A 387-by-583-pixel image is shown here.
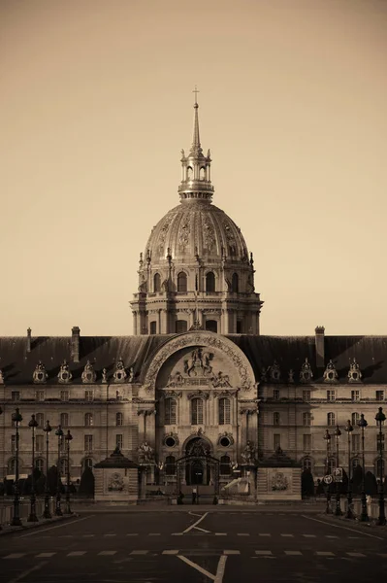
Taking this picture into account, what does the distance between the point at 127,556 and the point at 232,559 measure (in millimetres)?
3964

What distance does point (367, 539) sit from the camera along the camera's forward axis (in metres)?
76.4

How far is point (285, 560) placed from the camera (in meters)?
62.2

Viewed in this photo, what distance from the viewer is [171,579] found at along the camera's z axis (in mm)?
54312

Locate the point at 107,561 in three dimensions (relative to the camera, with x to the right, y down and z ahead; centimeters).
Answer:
(-275, 857, 6200)

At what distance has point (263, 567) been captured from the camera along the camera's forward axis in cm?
5869

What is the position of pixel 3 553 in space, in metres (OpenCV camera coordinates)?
(-6.47, 8.89, 66.19)

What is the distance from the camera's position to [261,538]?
76.5m

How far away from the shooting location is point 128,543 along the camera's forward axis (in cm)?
7250

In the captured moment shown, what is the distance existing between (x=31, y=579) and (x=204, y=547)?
50.8ft

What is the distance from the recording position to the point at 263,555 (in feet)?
212

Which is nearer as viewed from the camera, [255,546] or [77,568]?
[77,568]

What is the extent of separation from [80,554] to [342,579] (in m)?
13.8

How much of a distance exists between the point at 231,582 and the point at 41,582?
5306mm

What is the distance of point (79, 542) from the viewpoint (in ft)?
243

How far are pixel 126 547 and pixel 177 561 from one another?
8.52m

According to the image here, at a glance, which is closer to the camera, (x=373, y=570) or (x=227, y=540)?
(x=373, y=570)

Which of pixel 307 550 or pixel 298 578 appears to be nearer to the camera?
pixel 298 578

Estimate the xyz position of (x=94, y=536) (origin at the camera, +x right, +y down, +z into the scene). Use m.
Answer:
(-4.03, 9.97, 79.19)

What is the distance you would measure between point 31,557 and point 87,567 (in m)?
5.42

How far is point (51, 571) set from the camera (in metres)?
57.7
